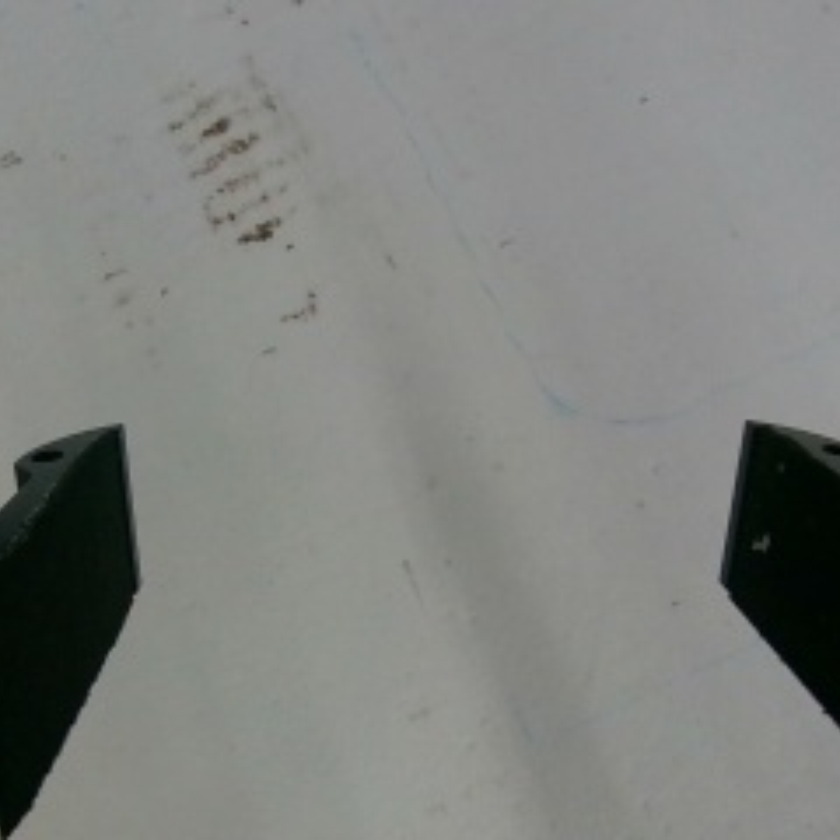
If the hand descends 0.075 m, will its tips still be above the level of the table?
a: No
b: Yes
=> b
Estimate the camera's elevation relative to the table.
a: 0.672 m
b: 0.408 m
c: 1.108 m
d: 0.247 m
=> d
